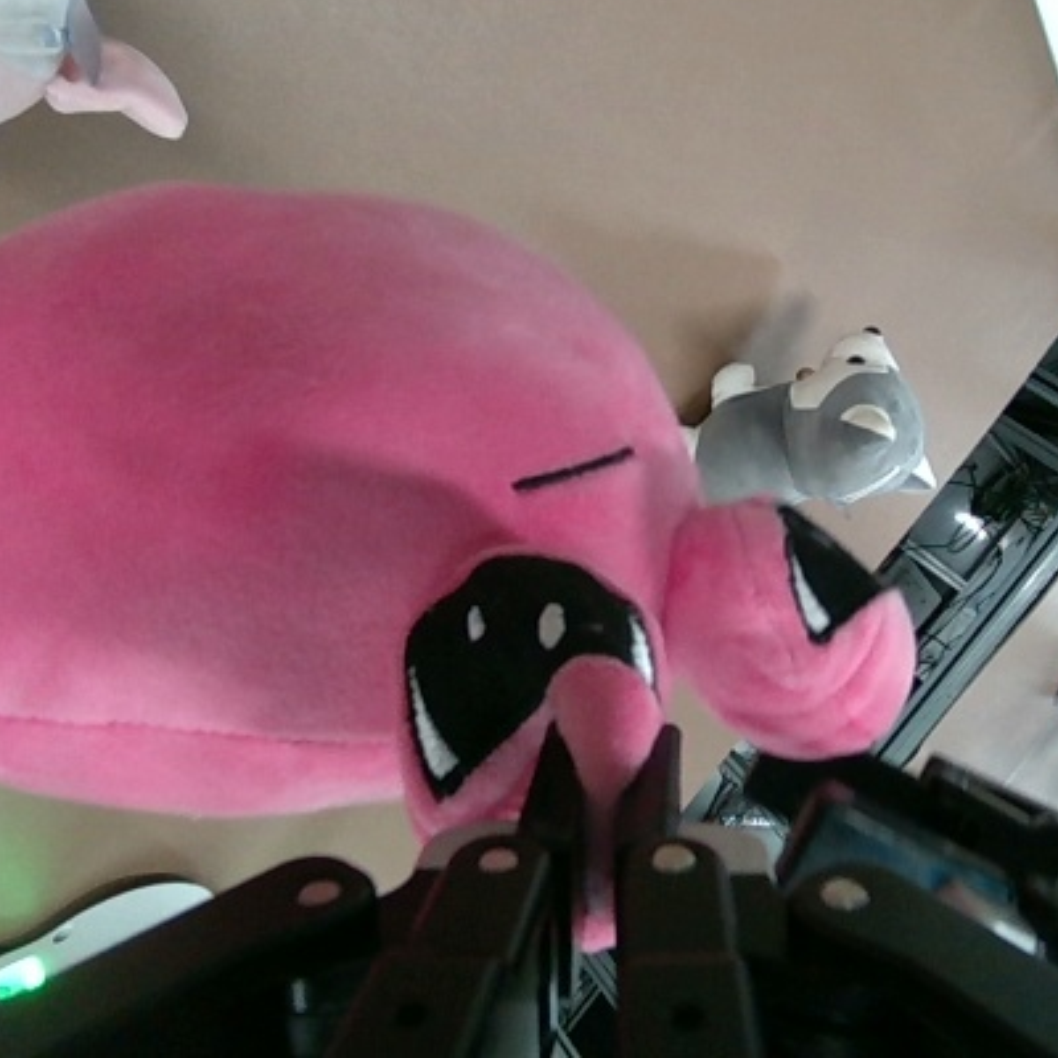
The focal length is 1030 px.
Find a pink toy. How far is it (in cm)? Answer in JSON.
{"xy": [239, 503], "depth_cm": 18.3}
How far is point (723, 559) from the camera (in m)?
0.214
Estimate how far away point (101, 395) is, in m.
0.184
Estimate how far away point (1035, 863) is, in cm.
21.1
